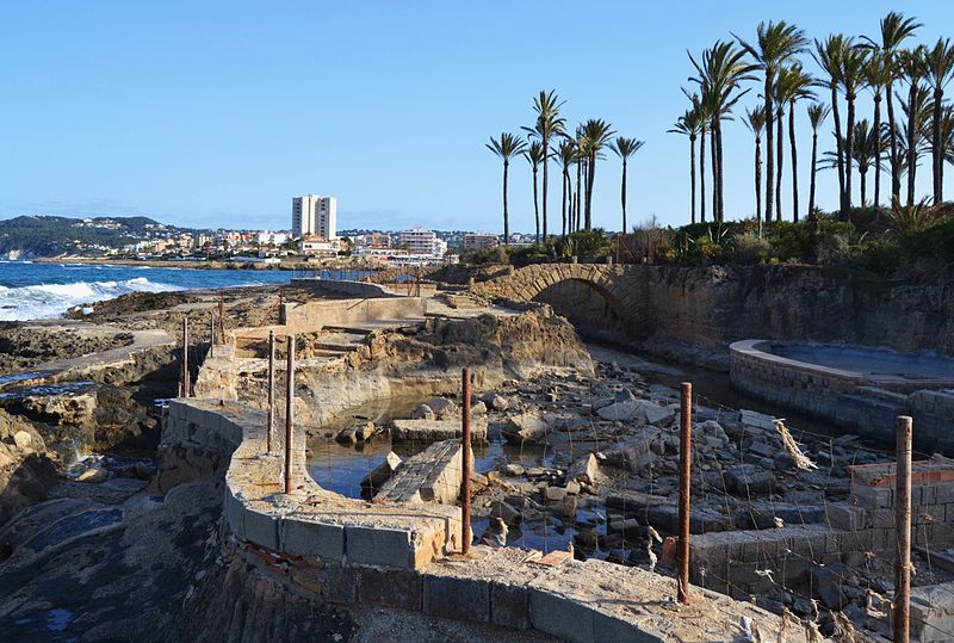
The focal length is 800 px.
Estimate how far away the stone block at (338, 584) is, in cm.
589.1
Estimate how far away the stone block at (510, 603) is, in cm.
538.7
